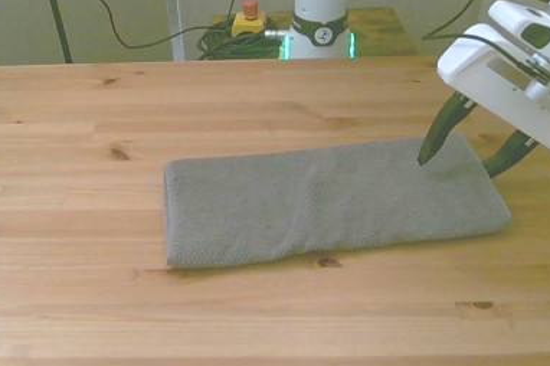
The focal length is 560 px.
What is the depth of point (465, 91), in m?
0.619
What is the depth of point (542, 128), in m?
0.634
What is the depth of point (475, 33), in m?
0.596
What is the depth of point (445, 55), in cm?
61.8
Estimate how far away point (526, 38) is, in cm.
56.8
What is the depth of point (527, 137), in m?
0.648
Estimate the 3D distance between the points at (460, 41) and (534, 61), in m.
0.076
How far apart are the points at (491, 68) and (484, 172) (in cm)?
14.9
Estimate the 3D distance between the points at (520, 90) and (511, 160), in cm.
9.8
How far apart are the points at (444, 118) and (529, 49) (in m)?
0.115
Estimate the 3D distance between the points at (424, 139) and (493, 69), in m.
0.114
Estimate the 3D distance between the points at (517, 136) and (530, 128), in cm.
2.8
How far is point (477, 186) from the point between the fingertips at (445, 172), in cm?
4.1
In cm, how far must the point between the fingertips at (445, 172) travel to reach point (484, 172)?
4.7
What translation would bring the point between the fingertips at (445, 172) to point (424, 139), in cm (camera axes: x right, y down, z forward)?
-3.2, -4.1, -1.6
